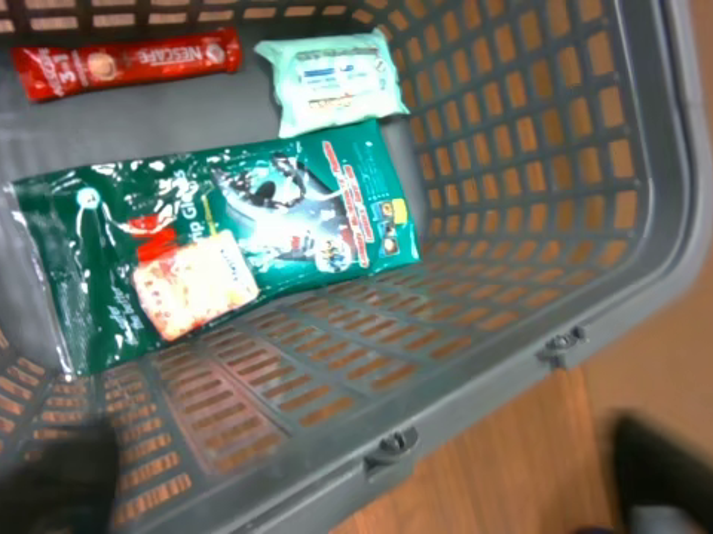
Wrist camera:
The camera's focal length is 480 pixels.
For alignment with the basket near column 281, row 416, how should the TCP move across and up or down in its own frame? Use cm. Move 4.1 cm to the left and 7.8 cm down.
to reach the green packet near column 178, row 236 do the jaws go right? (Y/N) N
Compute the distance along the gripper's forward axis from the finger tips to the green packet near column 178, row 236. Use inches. Something like 10.1 in.
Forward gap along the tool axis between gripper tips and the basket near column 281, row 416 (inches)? It's 3.5 in.
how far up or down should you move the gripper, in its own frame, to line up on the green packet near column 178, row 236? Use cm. It's 6.3 cm down.
